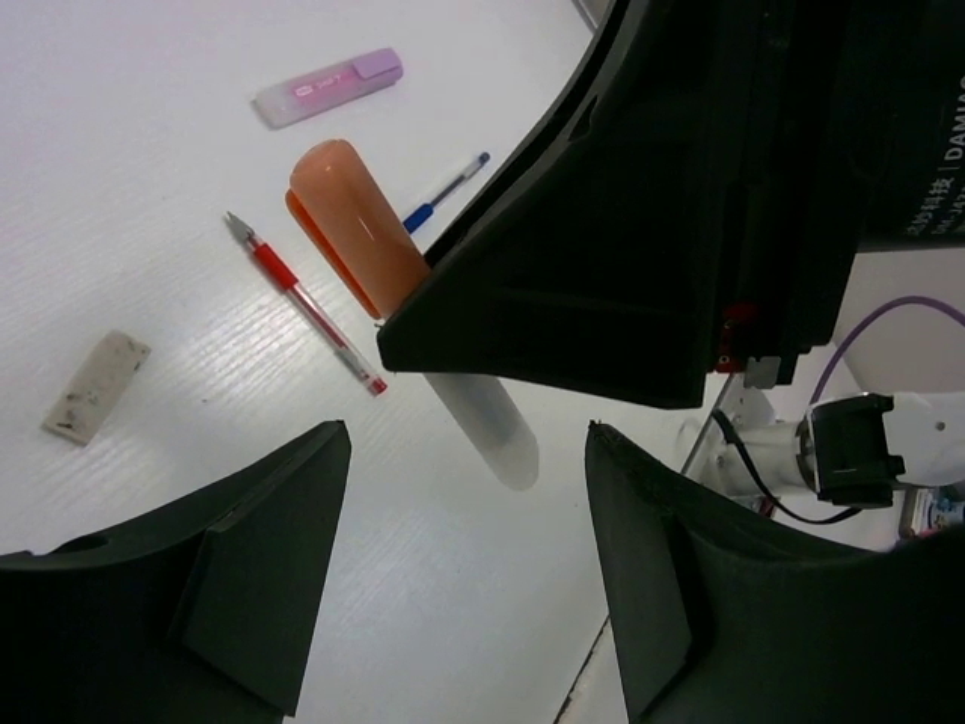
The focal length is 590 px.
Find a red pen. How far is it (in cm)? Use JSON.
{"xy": [263, 252], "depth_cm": 34.4}
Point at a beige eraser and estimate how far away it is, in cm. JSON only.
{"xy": [106, 376], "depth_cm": 28.2}
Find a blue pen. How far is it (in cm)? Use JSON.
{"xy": [427, 210], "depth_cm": 42.4}
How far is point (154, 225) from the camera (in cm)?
31.8
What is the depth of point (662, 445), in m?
0.532
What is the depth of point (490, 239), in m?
0.129
